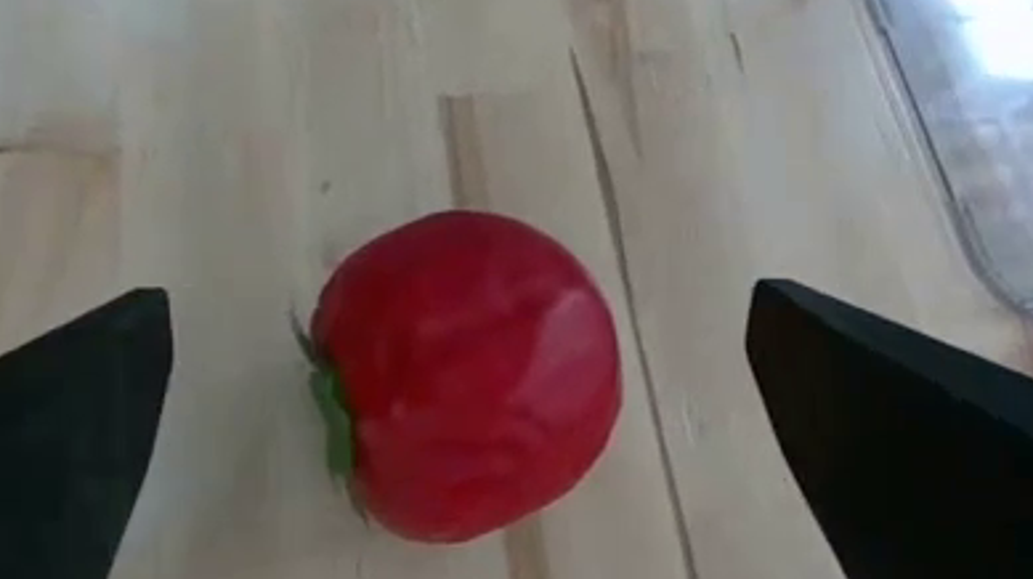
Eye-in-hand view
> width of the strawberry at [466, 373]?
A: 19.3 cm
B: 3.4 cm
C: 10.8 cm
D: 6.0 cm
D
